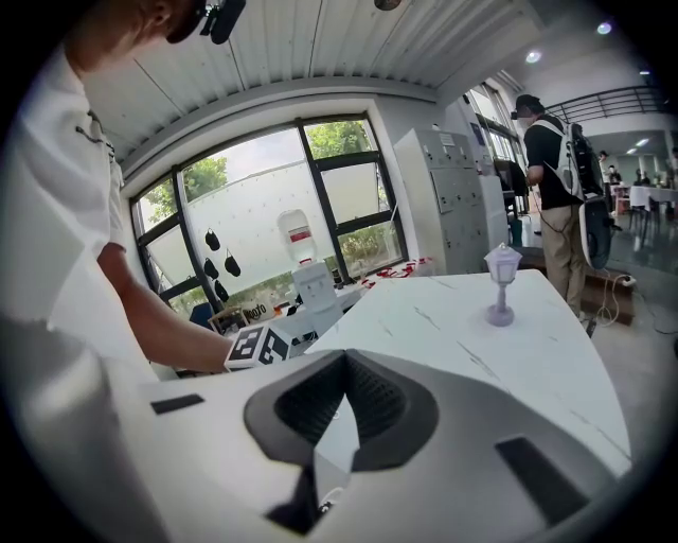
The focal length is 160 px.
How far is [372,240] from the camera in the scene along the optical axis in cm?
214.3

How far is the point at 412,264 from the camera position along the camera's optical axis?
1678mm

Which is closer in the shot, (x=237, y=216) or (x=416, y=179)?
(x=416, y=179)

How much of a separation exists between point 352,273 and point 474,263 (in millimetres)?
1567

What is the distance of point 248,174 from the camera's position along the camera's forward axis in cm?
158.5

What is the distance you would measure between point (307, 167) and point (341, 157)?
0.446m

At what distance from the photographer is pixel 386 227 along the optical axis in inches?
85.05

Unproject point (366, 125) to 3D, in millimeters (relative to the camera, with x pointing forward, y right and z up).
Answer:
(1760, 280, 1996)

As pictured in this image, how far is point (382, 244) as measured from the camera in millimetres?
2206

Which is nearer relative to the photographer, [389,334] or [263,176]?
[389,334]

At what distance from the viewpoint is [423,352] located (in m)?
0.318

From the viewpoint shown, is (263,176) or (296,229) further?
(263,176)

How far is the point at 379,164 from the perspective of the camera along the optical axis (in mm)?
1890

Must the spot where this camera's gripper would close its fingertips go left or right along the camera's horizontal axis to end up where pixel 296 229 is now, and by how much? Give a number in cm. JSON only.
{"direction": "left", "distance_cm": 41.4}

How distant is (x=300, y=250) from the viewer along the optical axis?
134.6 cm

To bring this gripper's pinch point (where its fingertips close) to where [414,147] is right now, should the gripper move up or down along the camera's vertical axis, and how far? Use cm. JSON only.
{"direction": "up", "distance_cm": 129.0}

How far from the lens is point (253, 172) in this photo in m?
1.597

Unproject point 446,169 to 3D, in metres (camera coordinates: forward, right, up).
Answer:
(1.355, 1.063, 1.061)

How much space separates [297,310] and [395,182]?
196.0 centimetres

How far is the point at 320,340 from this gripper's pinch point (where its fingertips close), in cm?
41.3

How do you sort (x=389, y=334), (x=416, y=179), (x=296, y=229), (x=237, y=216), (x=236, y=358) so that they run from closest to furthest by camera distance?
(x=236, y=358) < (x=389, y=334) < (x=296, y=229) < (x=416, y=179) < (x=237, y=216)

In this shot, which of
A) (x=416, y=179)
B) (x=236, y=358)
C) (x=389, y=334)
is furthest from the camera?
(x=416, y=179)

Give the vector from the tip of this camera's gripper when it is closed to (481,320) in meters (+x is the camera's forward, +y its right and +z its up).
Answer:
(0.223, 0.359, -0.080)

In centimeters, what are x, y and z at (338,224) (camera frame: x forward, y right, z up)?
(191.9, -8.9, 55.8)

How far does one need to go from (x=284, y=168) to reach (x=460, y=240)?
2.225 metres

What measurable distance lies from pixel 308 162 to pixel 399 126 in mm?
1267

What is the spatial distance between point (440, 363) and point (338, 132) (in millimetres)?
2516
